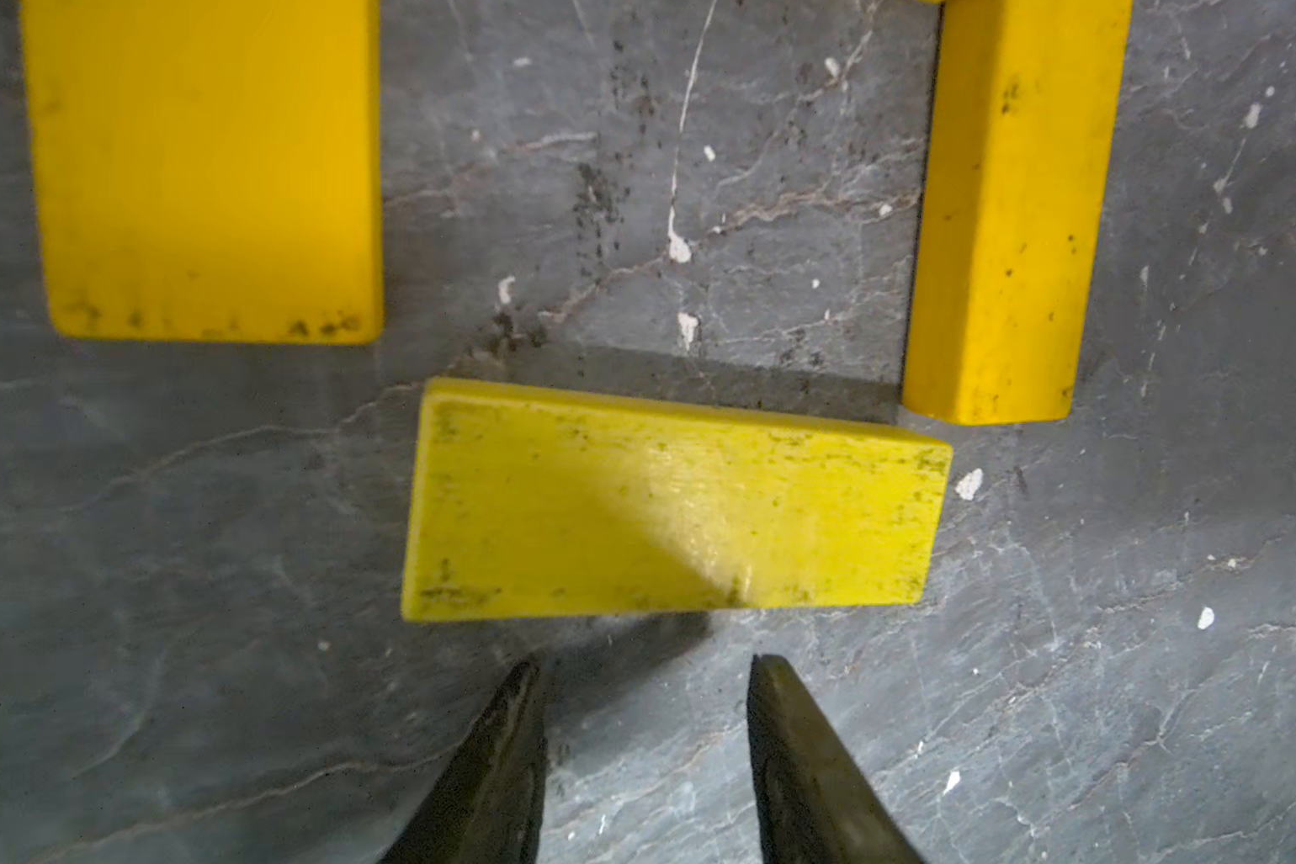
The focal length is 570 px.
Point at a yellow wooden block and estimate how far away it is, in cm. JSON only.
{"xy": [1033, 33], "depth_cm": 9.1}
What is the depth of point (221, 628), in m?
0.078
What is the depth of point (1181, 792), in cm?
17.6
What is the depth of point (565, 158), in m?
0.084
